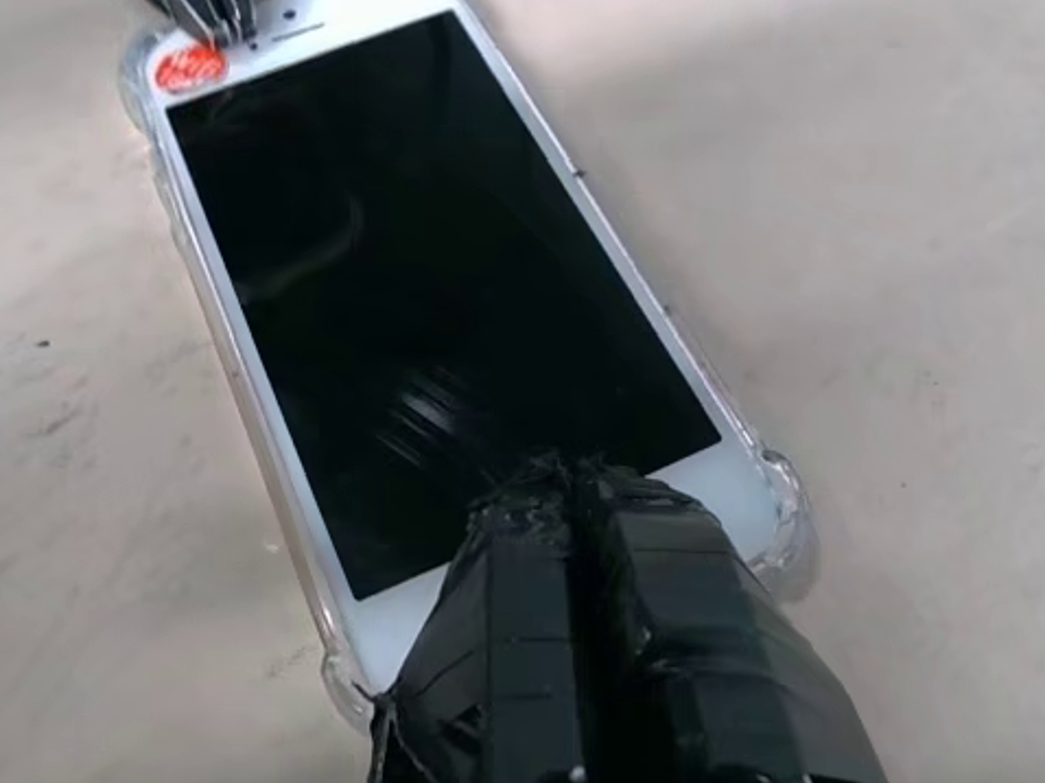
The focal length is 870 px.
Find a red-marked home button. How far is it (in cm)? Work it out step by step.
Location: (191, 66)
Edge pixels: (153, 78), (224, 57)
Apparent size = sqrt((224 - 153)^2 + (78 - 57)^2) = 74 px
Physical size: about 1.1 cm
Distance from the camera = focal length * physical size / apparent size = 870 * 1.1 / 74 = 12.9 cm
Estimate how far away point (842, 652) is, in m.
0.09
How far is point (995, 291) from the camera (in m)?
0.11
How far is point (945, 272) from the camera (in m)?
0.11
